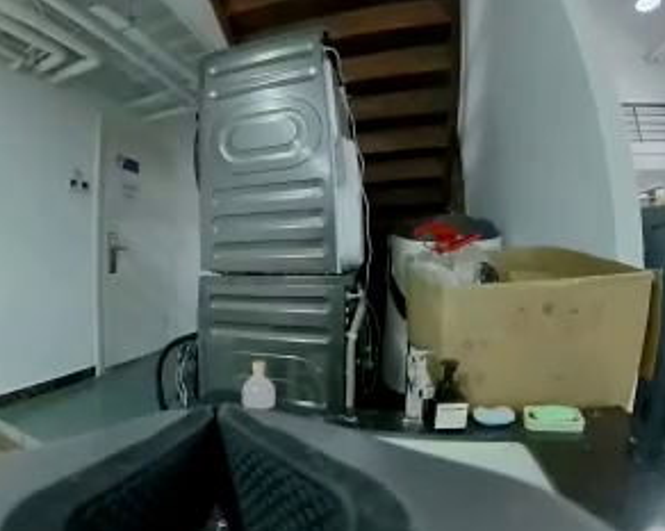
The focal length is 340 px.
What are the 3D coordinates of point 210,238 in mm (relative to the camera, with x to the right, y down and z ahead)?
(-405, -90, 1104)

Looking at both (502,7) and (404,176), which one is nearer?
(502,7)

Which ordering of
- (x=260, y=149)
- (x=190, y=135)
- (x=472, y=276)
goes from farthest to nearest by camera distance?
(x=190, y=135) > (x=260, y=149) > (x=472, y=276)

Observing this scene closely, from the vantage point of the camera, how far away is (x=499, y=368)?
29.69 inches

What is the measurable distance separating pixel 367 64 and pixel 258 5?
70.7 centimetres

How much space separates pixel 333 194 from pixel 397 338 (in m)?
0.922

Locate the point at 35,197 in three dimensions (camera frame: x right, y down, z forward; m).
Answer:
(-1.851, -0.420, 1.605)

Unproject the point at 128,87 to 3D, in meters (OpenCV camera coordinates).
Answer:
(-1.696, -1.574, 2.387)

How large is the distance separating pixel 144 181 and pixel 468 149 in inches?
104.01

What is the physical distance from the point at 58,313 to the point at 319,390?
1.913 metres

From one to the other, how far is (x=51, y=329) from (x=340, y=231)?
2032mm

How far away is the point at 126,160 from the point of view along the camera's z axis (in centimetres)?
243.6

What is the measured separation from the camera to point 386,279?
194.4 centimetres

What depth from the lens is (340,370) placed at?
1.069m

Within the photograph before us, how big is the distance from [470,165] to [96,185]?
2763 millimetres

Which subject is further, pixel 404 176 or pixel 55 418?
pixel 404 176

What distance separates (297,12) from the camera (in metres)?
1.596

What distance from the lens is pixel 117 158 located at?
2.327 m

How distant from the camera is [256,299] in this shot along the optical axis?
3.586ft

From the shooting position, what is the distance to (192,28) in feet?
5.605

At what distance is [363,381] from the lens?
133.9cm

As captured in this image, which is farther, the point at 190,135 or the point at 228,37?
the point at 190,135

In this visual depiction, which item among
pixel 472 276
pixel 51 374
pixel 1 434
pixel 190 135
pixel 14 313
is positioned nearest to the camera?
pixel 472 276
